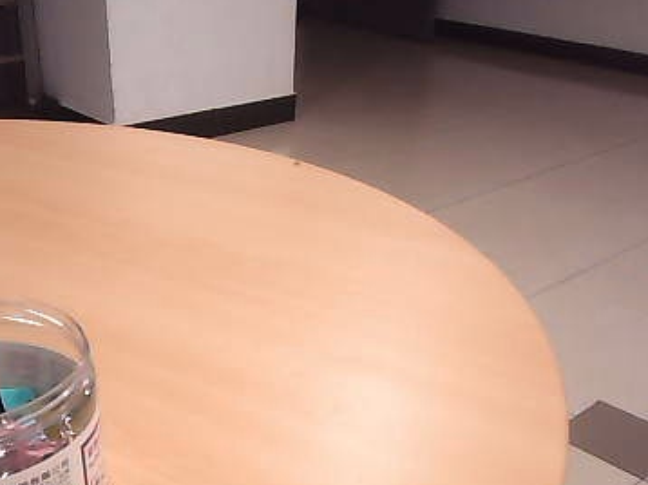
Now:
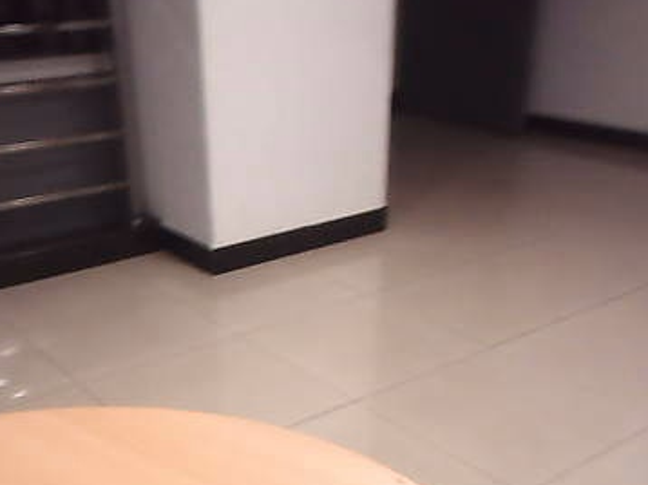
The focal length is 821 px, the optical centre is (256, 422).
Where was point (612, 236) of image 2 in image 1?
[516, 129]
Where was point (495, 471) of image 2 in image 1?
hidden
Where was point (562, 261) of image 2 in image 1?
[467, 150]
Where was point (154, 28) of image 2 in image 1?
out of view
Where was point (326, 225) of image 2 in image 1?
[234, 110]
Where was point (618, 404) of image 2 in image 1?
[519, 269]
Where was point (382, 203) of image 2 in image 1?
[292, 90]
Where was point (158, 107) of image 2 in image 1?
out of view
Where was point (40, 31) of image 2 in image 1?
out of view
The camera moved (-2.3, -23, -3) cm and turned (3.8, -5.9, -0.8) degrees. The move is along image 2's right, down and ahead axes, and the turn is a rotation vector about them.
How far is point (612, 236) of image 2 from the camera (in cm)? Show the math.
Same point in image 1: (516, 129)
Lens distortion: small
With the camera's turn undone = (516, 129) rotated by (-3.8, 5.9, 0.8) degrees = (610, 183)
Shift in y = 183 − 236 = -53 px
Pixels from centre = 183 − 422 = -239 px
Depth = (focal length × move down − pixels from centre × move ahead) ÷ shift = (821 × (-23) − (-239) × (-3)) ÷ (-53) = (-18883 − 717) ÷ (-53) = -19600 ÷ (-53) = 369.8 cm
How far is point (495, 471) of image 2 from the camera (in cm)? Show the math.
Same point in image 1: hidden, so can't triangulate
Estimated depth ≈ 213.4 cm
